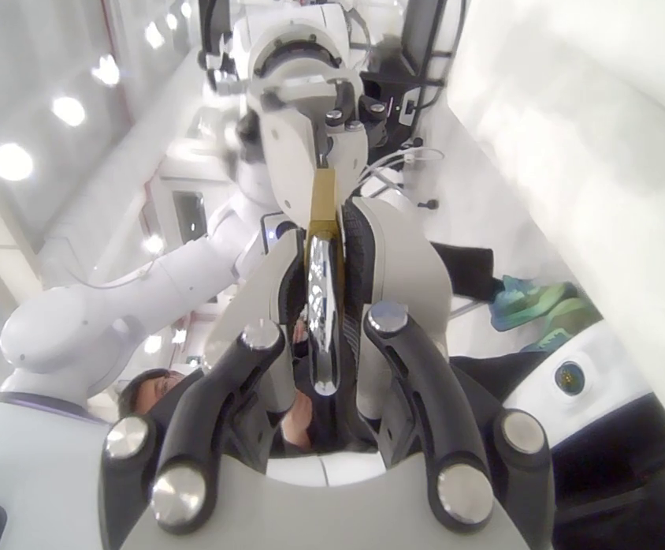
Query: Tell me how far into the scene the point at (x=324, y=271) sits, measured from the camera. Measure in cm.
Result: 10.4 centimeters
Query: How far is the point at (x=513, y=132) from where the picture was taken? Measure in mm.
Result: 318 millimeters
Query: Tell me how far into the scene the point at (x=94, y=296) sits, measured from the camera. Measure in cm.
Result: 46.2 centimeters
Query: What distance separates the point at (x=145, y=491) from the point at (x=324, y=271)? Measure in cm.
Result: 6.1 centimeters
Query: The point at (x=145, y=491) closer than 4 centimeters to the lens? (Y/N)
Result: N
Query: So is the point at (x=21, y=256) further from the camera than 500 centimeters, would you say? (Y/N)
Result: N
